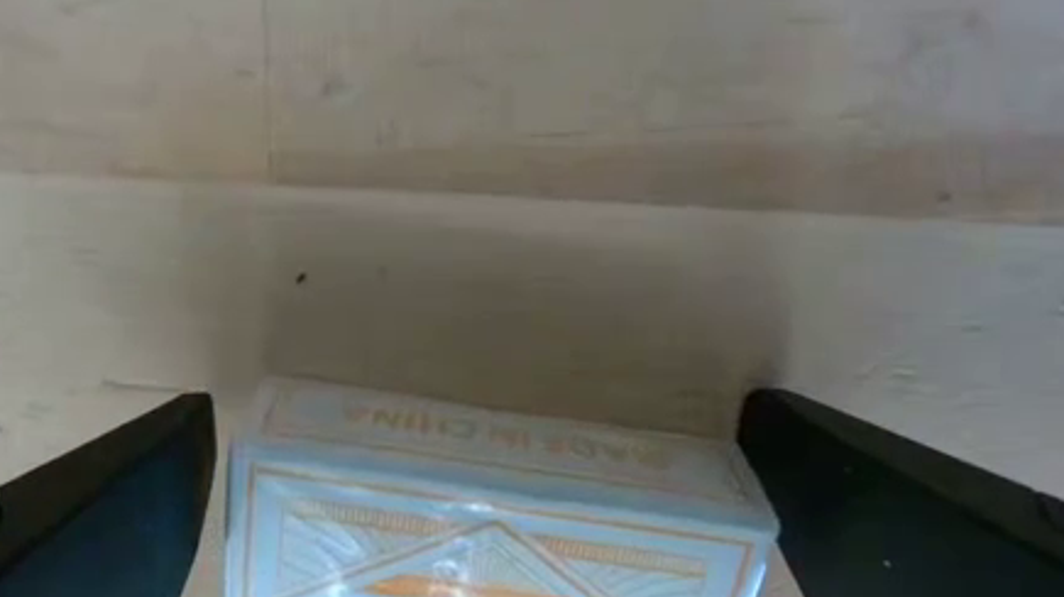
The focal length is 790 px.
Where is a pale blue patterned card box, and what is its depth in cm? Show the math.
Pixel: (500, 581)
Endpoints: (228, 546), (766, 567)
Span in pixels = sqrt((766 - 228)^2 + (567 - 546)^2) = 538 px
True span ≈ 6.0 cm
Distance from the camera = focal length * true span / span in pixels = 790 * 6.0 / 538 = 8.8 cm
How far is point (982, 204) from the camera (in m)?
0.087
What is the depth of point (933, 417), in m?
0.097
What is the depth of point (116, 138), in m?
0.091
